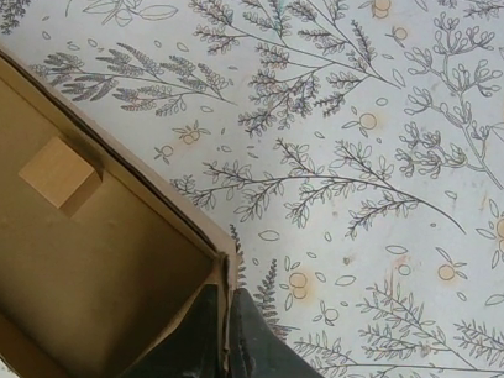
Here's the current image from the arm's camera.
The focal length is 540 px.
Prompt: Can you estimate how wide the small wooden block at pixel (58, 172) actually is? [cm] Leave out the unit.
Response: 3.0

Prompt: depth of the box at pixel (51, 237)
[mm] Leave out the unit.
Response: 262

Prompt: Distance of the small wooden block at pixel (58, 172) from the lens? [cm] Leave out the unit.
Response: 24.6

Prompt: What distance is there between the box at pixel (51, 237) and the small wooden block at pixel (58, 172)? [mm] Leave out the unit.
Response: 35

